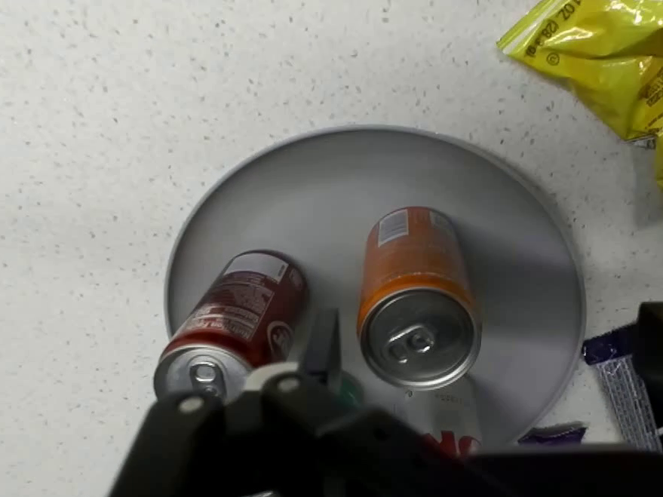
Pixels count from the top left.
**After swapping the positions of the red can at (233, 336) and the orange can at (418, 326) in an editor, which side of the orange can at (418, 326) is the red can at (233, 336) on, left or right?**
right

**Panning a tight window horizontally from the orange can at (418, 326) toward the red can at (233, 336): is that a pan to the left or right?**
left

